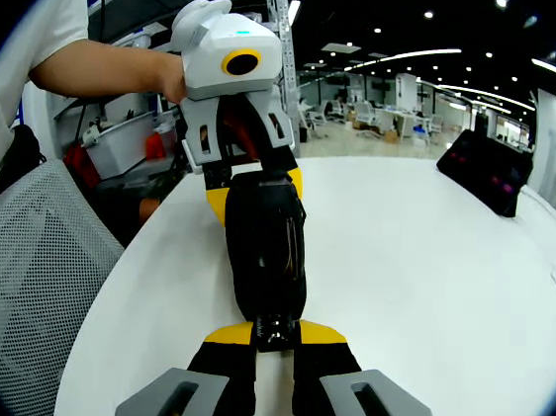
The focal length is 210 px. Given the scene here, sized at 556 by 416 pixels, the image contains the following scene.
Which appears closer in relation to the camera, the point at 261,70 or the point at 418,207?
the point at 261,70

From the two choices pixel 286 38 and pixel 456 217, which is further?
pixel 286 38

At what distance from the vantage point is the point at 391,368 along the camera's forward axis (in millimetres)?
88

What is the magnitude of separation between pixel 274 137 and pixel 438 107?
20.231ft

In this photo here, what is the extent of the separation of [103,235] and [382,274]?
0.325m

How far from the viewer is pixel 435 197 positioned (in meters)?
0.274

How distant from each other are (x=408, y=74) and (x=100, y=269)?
6425 millimetres

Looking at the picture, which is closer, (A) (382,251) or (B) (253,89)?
(B) (253,89)

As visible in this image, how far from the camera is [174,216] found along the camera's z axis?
0.930 ft

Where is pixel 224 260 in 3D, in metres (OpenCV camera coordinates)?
(-0.054, 0.052, 0.198)

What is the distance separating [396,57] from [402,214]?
622.9 cm

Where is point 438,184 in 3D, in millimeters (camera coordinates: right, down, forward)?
(310, -50, 316)

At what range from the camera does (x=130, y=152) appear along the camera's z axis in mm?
909

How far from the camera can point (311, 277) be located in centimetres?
17.0

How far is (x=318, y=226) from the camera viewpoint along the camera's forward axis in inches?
9.31

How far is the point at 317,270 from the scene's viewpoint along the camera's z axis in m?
0.177

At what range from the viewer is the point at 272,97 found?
176 mm

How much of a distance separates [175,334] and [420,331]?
18.2 centimetres

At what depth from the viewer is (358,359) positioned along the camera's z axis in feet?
0.330

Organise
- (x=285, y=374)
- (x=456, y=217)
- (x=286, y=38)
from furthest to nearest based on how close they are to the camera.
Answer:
(x=286, y=38) → (x=456, y=217) → (x=285, y=374)

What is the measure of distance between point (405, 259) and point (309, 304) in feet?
0.350

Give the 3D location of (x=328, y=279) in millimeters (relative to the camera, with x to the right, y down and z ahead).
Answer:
(43, 60, 166)

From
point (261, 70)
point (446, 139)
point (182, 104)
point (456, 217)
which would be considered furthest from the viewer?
point (446, 139)
